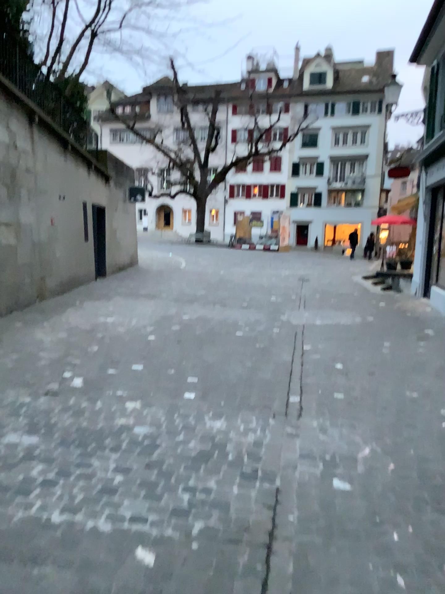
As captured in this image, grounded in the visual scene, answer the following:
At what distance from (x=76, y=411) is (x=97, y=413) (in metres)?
0.16

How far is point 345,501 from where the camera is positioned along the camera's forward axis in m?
2.45

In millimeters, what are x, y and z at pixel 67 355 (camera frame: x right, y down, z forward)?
(-1540, 643, 4891)

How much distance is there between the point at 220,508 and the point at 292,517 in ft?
1.13

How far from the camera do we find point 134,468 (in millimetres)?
2699

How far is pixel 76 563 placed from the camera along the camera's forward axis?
1.91 metres

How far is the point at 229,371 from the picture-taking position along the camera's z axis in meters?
4.71

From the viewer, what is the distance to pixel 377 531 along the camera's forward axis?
7.19ft

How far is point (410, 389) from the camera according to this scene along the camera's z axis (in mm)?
4195

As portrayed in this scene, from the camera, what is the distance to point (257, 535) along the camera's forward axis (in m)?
2.16

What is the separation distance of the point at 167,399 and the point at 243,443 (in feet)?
3.08

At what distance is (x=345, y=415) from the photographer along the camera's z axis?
366cm

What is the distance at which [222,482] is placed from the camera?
2604 millimetres

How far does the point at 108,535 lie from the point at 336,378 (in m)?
2.96

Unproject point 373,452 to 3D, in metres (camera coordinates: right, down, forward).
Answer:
(0.93, 0.99, 3.00)

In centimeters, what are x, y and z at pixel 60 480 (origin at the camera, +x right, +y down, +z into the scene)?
(-84, 98, 254)
